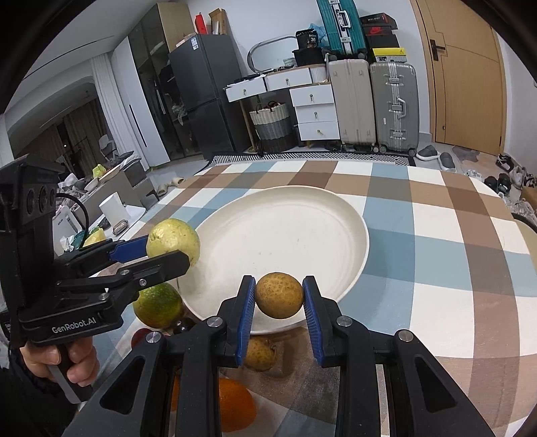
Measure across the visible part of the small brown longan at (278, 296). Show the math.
Actual span ≈ 2.5 cm
Endpoints: (278, 319), (280, 272)
Apparent span = √((280 − 278)² + (319 − 272)²) = 47 px
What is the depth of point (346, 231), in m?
0.195
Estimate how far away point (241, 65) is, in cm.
157.2
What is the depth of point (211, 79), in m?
1.401
